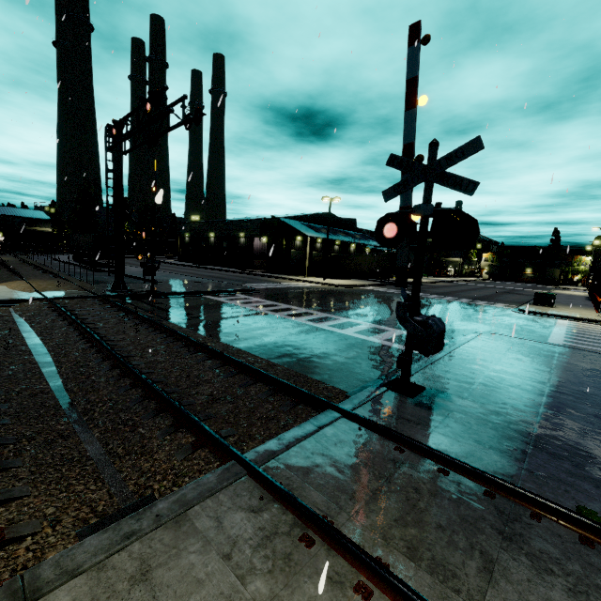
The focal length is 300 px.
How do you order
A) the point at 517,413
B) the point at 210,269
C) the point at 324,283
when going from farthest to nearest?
the point at 210,269 > the point at 324,283 > the point at 517,413

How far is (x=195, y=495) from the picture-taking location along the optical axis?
338 cm

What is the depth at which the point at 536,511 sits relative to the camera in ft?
11.4

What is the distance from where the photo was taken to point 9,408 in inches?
204

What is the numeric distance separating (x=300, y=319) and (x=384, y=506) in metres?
11.2

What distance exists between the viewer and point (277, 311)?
16281 mm

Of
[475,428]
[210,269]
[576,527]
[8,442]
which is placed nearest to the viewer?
[576,527]

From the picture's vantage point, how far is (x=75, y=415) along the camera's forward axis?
527 cm

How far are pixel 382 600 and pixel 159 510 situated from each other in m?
2.28

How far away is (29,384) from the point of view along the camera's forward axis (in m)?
6.18

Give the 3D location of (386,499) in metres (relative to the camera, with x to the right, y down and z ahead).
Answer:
(1.01, 2.34, 3.54)

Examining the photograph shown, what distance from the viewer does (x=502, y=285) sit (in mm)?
61188

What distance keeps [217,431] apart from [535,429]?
5.50 metres

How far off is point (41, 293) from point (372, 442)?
17440 mm

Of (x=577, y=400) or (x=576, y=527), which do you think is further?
(x=577, y=400)

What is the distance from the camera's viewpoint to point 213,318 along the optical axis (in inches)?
530

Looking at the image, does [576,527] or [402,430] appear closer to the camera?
[576,527]

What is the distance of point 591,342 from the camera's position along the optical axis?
13.8m

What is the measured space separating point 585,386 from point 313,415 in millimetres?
7233

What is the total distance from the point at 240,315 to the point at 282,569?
40.8ft

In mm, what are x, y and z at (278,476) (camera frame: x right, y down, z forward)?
(-277, 2213, 3777)

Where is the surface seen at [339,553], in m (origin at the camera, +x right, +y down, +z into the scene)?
(0.37, 2.39, 2.84)

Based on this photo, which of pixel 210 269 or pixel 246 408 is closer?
pixel 246 408
